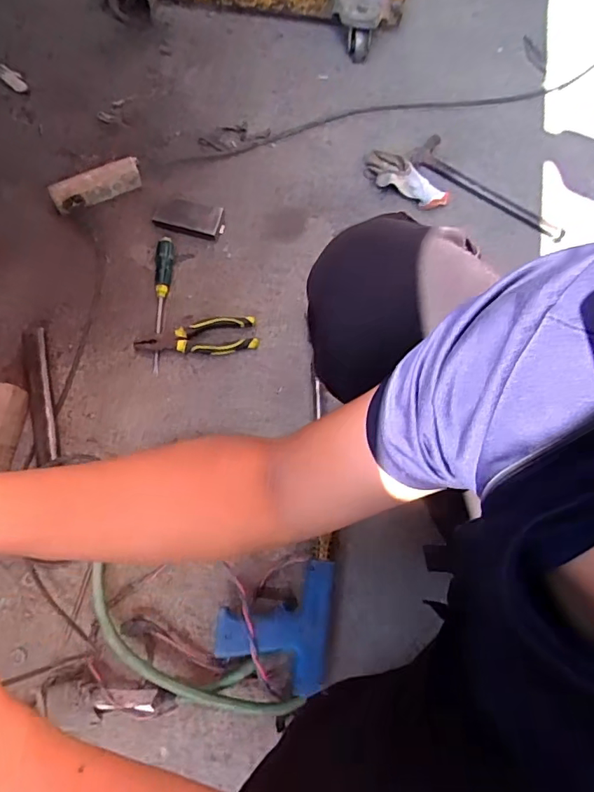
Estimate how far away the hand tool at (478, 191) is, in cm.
96.2
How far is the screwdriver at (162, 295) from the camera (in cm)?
86.3
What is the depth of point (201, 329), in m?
0.835
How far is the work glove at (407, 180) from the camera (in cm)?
95.7
